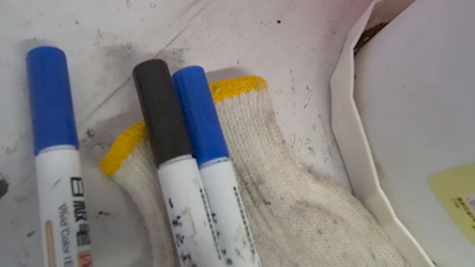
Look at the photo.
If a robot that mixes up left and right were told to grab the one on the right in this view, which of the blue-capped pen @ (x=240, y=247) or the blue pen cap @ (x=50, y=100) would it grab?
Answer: the blue pen cap
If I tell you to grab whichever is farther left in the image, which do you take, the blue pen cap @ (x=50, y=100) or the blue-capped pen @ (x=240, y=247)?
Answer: the blue pen cap
